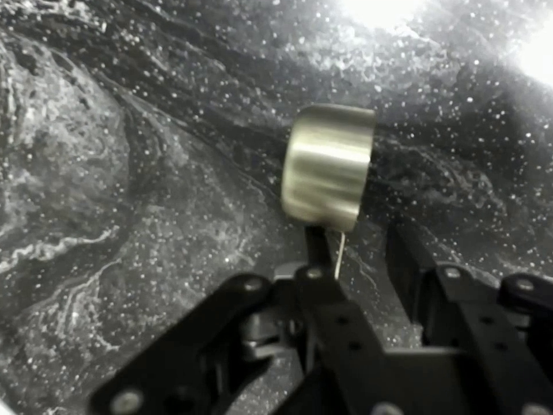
(1) Please tell me the depth of the brushed-metal cup-shaped scoop located at (330, 166) as seen from the camera. In inches, please.
Solution: 5.2 inches.
(2) Width across the brushed-metal cup-shaped scoop located at (330, 166), please. In inches, please.
Solution: 1.0 inches.
(3) Measure longest side of the brushed-metal cup-shaped scoop located at (330, 166). In inches, please.
Solution: 1.6 inches.
